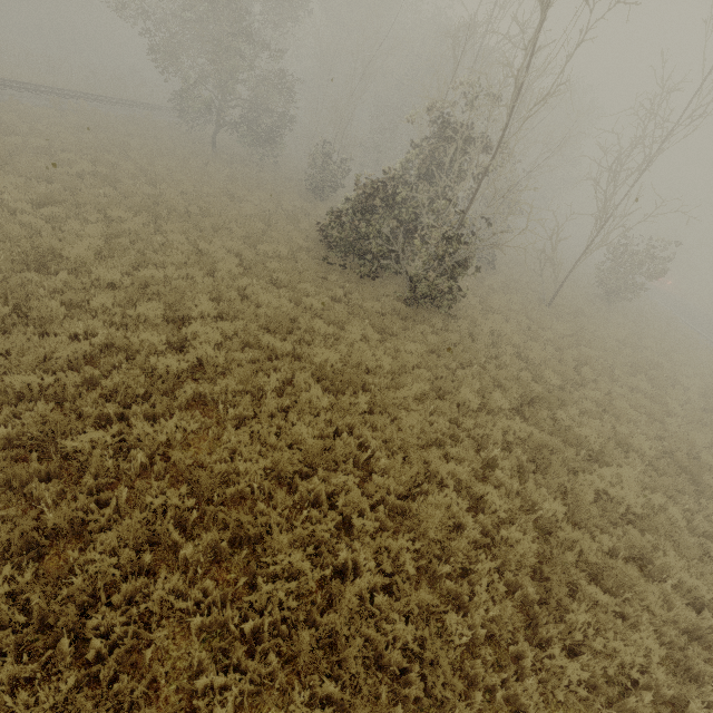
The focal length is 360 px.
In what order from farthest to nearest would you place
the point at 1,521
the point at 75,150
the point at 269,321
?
the point at 75,150 > the point at 269,321 > the point at 1,521

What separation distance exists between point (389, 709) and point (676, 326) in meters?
29.8

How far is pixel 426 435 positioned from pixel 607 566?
3525mm

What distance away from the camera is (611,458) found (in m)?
8.48

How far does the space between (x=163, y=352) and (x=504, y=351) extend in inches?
398

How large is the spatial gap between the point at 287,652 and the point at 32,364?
5452 millimetres

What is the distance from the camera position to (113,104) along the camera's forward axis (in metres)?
26.9

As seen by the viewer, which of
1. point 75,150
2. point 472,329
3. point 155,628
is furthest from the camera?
point 75,150

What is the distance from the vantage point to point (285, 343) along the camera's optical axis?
8.34 m

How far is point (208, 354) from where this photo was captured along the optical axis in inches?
267

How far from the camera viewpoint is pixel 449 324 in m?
12.4

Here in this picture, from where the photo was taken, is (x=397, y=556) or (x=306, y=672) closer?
(x=306, y=672)

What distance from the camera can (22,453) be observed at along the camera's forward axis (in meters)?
4.61

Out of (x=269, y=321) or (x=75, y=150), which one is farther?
(x=75, y=150)

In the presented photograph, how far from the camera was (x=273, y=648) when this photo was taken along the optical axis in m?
3.86

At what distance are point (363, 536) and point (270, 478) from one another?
164 cm

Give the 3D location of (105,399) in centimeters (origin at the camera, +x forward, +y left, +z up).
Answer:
(578, 407, -70)

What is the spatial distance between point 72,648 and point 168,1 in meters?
31.4

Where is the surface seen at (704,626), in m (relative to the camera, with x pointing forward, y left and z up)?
(5.53, -5.40, -4.19)

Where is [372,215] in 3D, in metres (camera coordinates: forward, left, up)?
(12.76, -0.58, 5.04)

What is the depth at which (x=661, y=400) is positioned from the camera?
12242 millimetres

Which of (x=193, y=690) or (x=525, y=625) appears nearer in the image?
(x=193, y=690)

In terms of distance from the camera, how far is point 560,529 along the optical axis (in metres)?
6.42
